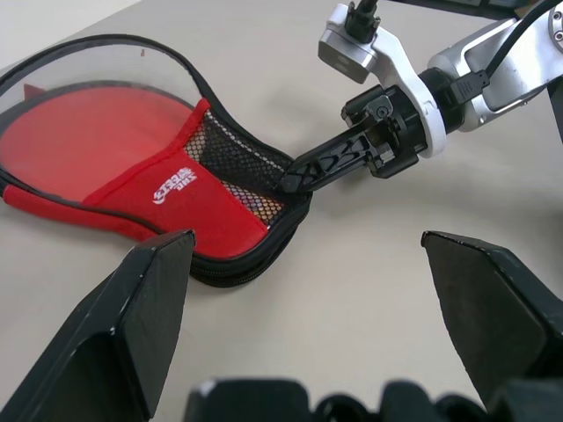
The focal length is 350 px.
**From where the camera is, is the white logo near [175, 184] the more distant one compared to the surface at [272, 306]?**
yes

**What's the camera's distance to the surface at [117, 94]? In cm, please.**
33 cm

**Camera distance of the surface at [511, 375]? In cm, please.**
7 cm

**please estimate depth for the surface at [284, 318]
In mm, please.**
215 mm

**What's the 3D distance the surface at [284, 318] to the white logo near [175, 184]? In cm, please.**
12 cm

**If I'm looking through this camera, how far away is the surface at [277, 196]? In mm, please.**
253 mm

